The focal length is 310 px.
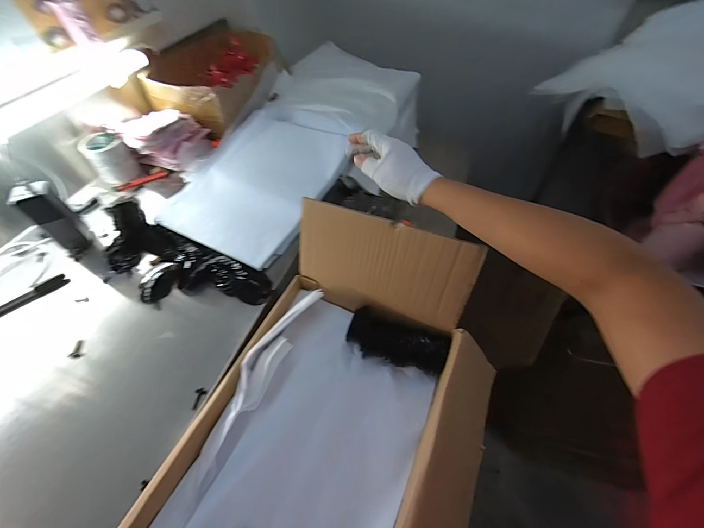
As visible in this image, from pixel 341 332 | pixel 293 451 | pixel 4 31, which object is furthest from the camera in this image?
pixel 4 31

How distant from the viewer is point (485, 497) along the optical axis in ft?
3.659

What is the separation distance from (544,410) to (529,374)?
11.9cm

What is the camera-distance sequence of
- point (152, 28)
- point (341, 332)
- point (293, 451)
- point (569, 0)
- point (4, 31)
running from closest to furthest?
point (293, 451) < point (341, 332) < point (4, 31) < point (152, 28) < point (569, 0)

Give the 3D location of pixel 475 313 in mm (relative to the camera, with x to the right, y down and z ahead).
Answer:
(480, 194, 1203)

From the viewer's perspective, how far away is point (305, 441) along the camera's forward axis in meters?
0.442

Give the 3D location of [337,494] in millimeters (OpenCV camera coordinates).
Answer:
(-19, 303, 406)

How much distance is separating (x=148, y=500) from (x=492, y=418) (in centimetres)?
118.4

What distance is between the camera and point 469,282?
42.8 centimetres

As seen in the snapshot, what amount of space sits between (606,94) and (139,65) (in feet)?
3.830

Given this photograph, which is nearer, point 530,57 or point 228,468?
point 228,468

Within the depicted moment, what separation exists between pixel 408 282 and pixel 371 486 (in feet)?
0.907

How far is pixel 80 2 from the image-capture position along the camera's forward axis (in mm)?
693

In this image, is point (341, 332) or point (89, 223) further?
point (89, 223)

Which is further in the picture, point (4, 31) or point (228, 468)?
point (4, 31)

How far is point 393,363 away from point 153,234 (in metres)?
0.567

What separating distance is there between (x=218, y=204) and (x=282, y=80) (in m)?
0.511

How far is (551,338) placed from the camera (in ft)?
3.100

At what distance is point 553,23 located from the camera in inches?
38.72

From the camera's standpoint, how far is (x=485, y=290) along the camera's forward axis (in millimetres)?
1104

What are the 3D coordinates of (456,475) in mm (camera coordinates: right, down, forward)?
(140, 283, 414)

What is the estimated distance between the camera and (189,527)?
1.201 feet

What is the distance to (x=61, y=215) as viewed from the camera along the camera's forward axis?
60.5 centimetres
